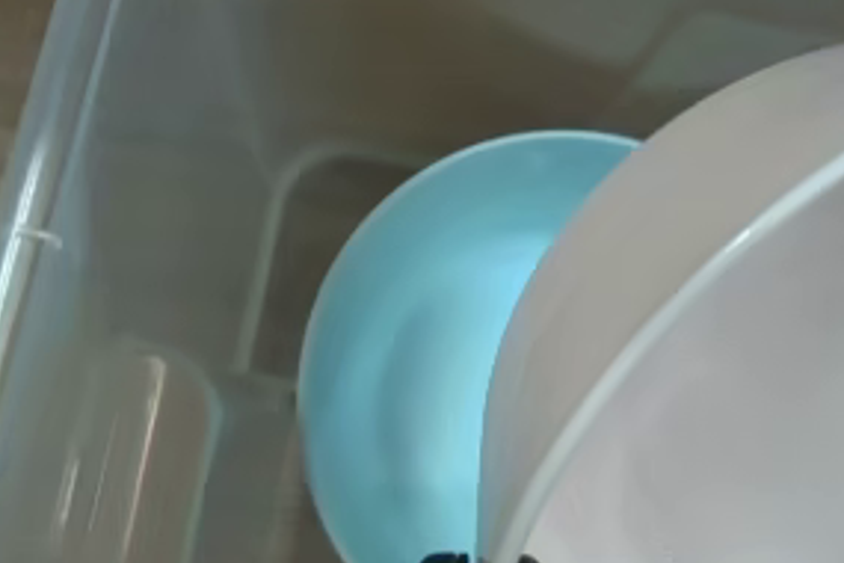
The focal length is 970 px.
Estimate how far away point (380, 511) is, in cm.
22.1
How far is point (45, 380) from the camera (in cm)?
13.2
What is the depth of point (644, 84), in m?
0.226
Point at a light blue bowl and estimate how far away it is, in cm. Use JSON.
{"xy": [439, 259], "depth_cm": 22.7}
